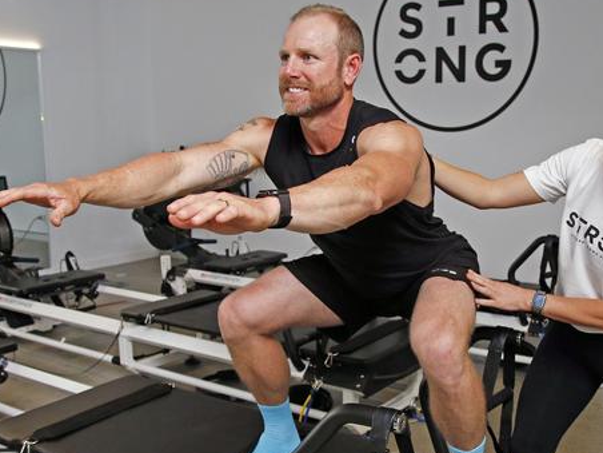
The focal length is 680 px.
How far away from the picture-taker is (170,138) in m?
7.05

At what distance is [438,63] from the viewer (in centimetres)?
540

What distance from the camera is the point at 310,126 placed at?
1.78 meters

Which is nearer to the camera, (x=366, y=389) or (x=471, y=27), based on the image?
(x=366, y=389)

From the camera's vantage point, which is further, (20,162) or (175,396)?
(20,162)

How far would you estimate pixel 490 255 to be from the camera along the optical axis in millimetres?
5352

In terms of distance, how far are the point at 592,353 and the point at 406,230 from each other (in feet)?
1.95

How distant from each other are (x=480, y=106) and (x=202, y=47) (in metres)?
2.90

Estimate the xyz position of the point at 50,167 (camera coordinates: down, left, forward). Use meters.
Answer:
(-0.54, 2.33, 6.30)

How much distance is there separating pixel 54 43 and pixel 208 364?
3855mm

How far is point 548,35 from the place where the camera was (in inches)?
194

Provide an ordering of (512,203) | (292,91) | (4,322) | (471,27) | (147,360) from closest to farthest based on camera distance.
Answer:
(292,91)
(512,203)
(147,360)
(4,322)
(471,27)

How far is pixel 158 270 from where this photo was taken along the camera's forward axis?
6.51 m

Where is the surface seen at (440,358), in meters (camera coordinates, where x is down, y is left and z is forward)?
(0.30, -0.32, 1.55)

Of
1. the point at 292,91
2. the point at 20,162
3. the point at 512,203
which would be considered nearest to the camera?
the point at 292,91

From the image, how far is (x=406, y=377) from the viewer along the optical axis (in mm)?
3045

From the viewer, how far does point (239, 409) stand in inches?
92.2

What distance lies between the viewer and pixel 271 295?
76.0 inches

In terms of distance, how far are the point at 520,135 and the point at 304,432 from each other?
365cm

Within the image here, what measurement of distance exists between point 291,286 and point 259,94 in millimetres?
4685

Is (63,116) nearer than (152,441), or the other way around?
(152,441)

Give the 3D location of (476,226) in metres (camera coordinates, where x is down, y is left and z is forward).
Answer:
(0.00, -1.39, 5.41)

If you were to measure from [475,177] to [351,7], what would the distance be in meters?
4.06
